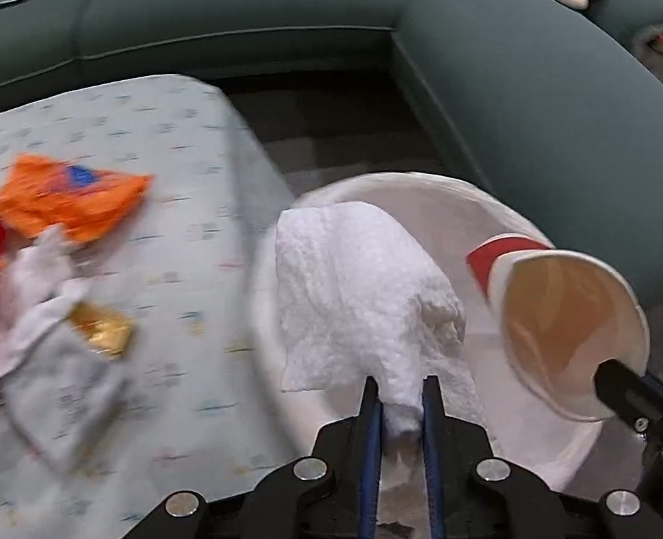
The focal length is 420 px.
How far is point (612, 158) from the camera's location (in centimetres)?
53.0

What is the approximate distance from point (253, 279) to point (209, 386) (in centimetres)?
7.1

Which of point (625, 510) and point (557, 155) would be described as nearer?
point (625, 510)

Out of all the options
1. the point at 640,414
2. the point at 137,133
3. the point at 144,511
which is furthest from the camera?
the point at 137,133

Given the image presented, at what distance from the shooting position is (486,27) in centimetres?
69.5

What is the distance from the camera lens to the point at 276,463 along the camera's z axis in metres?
0.221

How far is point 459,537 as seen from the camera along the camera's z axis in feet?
0.196

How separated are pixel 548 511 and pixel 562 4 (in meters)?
1.364

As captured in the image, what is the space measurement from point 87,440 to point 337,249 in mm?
192

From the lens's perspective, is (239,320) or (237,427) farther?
(239,320)

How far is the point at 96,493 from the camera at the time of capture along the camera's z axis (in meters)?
0.196

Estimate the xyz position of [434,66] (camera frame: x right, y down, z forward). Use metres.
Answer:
(0.179, -0.376, 0.698)

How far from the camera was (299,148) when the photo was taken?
1013 millimetres

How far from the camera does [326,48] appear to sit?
32.95 inches

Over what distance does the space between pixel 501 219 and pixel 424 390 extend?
0.258 m

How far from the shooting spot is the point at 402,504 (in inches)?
4.71

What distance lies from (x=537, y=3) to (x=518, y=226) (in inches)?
36.61

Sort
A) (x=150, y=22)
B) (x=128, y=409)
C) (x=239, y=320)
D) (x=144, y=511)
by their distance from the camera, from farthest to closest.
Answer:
1. (x=150, y=22)
2. (x=239, y=320)
3. (x=128, y=409)
4. (x=144, y=511)

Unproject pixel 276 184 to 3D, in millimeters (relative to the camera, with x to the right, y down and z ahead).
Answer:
(-72, -109, 534)

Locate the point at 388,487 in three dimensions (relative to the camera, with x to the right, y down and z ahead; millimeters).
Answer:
(16, 67, 117)

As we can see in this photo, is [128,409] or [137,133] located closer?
[128,409]

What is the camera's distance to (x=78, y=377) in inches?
8.31

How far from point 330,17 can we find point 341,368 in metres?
0.856
